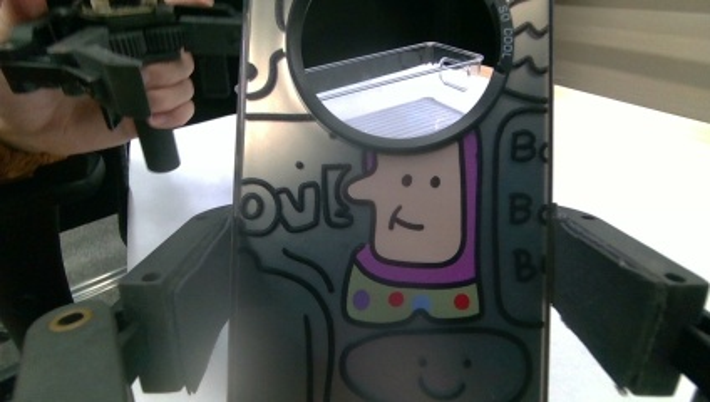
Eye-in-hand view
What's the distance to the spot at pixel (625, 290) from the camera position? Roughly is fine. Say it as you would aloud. six centimetres
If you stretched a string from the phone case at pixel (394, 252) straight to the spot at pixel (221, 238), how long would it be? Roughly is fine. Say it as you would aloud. four centimetres
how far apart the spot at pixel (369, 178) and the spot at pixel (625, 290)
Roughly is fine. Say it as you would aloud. five centimetres
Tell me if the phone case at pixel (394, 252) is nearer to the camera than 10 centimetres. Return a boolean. true
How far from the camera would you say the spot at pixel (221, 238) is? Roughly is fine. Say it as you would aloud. seven centimetres
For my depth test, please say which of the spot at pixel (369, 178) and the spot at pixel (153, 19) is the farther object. the spot at pixel (153, 19)
